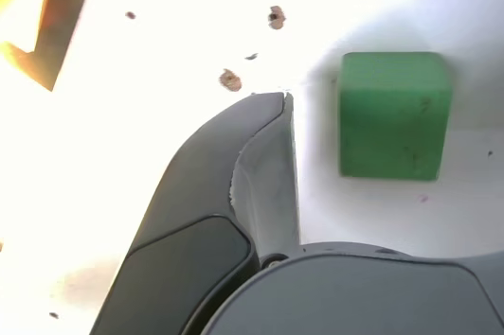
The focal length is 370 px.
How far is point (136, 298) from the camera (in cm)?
6.2
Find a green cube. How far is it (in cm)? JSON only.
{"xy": [395, 115], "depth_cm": 13.3}
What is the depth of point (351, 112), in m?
0.134
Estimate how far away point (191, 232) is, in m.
0.072
